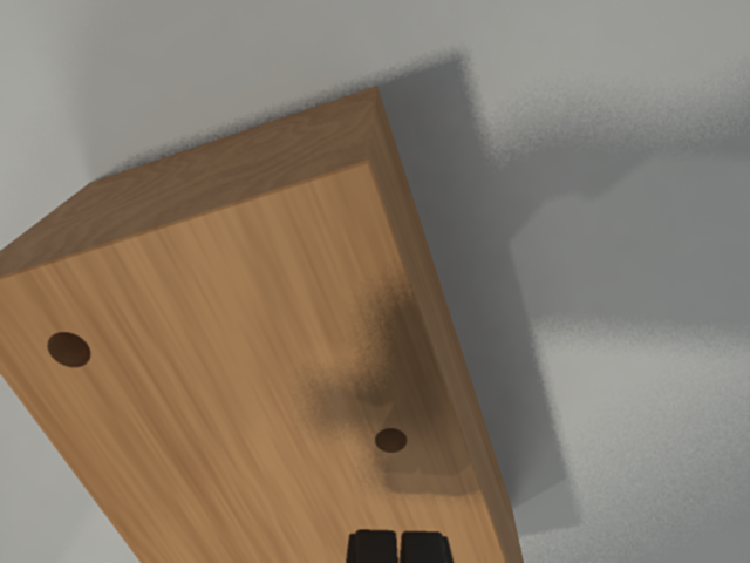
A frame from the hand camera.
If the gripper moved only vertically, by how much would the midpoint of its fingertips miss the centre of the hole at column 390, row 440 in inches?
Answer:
0.5
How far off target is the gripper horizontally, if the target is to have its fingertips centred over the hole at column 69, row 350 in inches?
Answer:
3.2
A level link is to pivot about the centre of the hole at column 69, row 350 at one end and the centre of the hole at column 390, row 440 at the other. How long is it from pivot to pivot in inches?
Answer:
2.9
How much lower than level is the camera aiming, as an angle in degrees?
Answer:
62
